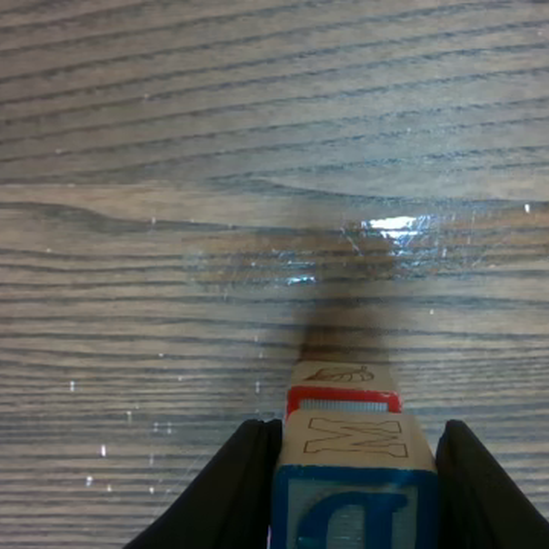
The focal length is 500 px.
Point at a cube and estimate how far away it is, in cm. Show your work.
Pixel: (356, 485)
Edge pixels: (275, 478), (436, 478)
Size in pixels = 436 - 275 = 161 px
True size ≈ 2.5 cm
Distance = focal length * true size / size in pixels = 500 * 2.5 / 161 = 7.8 cm
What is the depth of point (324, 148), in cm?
15.4
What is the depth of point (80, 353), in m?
0.156
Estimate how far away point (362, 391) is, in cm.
12.4
